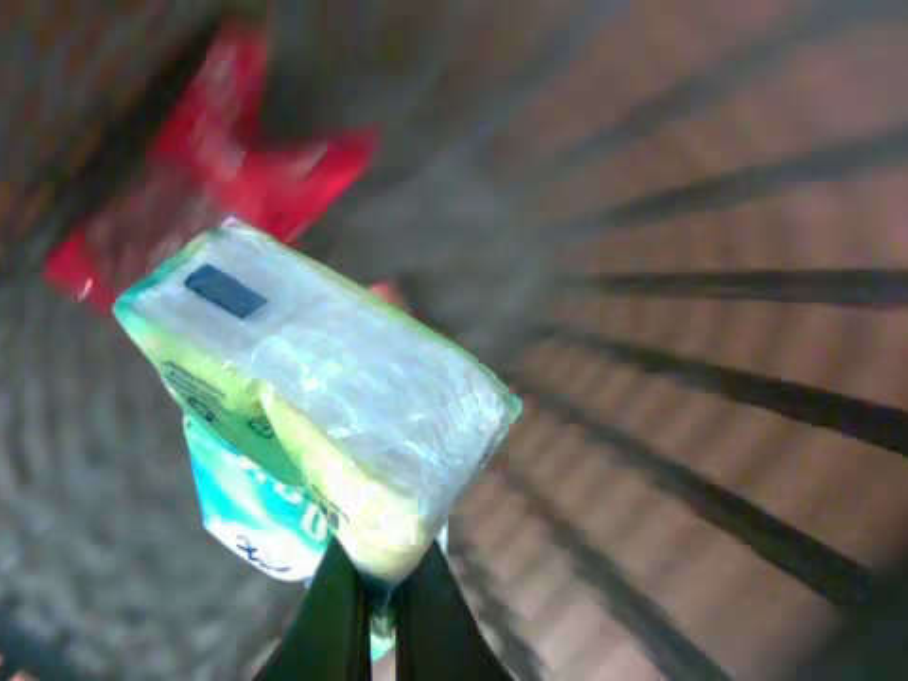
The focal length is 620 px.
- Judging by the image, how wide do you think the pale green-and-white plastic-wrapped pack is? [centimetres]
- Approximately 3.2 cm.
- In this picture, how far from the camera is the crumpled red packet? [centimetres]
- Approximately 26.1 cm.
